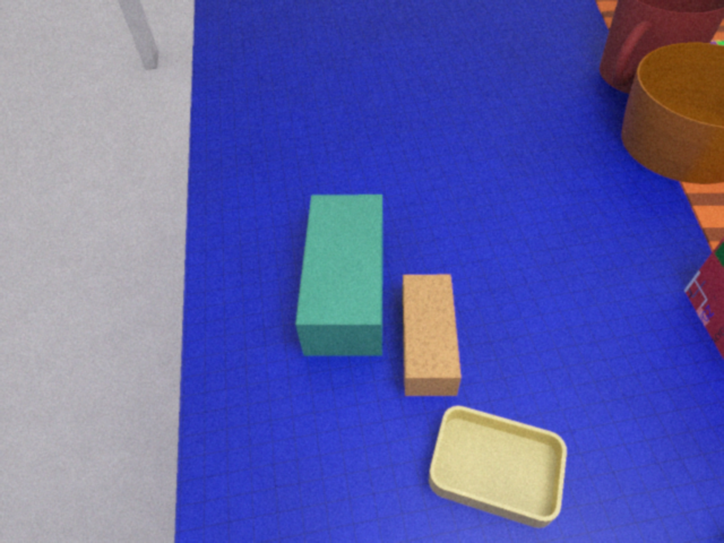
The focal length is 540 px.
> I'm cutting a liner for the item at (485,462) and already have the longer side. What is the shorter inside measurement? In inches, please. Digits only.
1.9
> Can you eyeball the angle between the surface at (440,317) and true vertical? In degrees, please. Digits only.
90
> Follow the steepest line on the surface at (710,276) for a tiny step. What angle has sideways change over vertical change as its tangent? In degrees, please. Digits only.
0
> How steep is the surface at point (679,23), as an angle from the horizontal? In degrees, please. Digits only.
88
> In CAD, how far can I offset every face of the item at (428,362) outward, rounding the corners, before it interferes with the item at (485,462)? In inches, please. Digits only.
0.5
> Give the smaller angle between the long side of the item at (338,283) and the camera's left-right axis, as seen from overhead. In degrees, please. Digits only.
88
